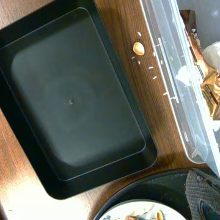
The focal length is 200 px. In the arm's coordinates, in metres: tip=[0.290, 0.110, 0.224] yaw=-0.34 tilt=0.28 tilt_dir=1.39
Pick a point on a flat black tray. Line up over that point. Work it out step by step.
Flat black tray: pixel (73, 104)
Spot straight below the gripper: (97, 105)
Error right in the image: about -0.040 m
Error up in the image: about 0.003 m
Image right, in the arm's axes = (cos(yaw), sin(yaw)) = (cos(-0.34), sin(-0.34)) = (0.943, -0.333)
Image up, in the arm's axes = (-sin(yaw), cos(yaw)) = (0.333, 0.943)
Move = error right * image right + error up * image up = -0.040 * (0.943, -0.333) + 0.003 * (0.333, 0.943) = (-0.037, 0.016) m
Goal = tip + move = (0.290, 0.110) + (-0.037, 0.016) = (0.253, 0.126) m
Distance to move = sqrt((-0.037)^2 + 0.016^2) = 0.040 m
Lined up to begin with (within 0.02 m)? 0.040 >= 0.02, so no
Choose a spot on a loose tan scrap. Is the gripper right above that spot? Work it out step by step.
Loose tan scrap: pixel (139, 48)
Spot straight below the gripper: (97, 105)
Error right in the image: about 0.063 m
Error up in the image: about 0.091 m
Image right, in the arm's axes = (cos(yaw), sin(yaw)) = (cos(-0.34), sin(-0.34)) = (0.943, -0.333)
Image up, in the arm's axes = (-sin(yaw), cos(yaw)) = (0.333, 0.943)
Move = error right * image right + error up * image up = 0.063 * (0.943, -0.333) + 0.091 * (0.333, 0.943) = (0.090, 0.065) m
Goal = tip + move = (0.290, 0.110) + (0.090, 0.065) = (0.380, 0.175) m
Distance to move = sqrt(0.090^2 + 0.065^2) = 0.111 m
Lined up (within 0.02 m)? 0.111 >= 0.02, so no
